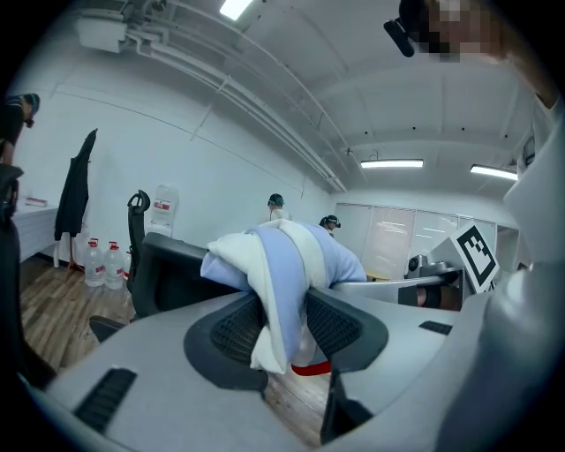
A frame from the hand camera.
How far does the spot at x=260, y=183 lie from the point of view of this shot? Tell me briefly.
Close to 7 ft.
I want to know how far the spot at x=214, y=157 is from the camera. Tell me briefly.
Maybe 5 ft.
How far apart are the spot at x=355, y=196 and the spot at x=364, y=244 in real space, point to point? Tell me briefly.
They're about 4 ft apart.
Quick one: depth of the spot at x=313, y=145? Tell me briefly.
Its depth is about 9 ft.
Where along the depth axis is the spot at x=344, y=124, counting from the camera? Tell me briefly.
Close to 7 ft.
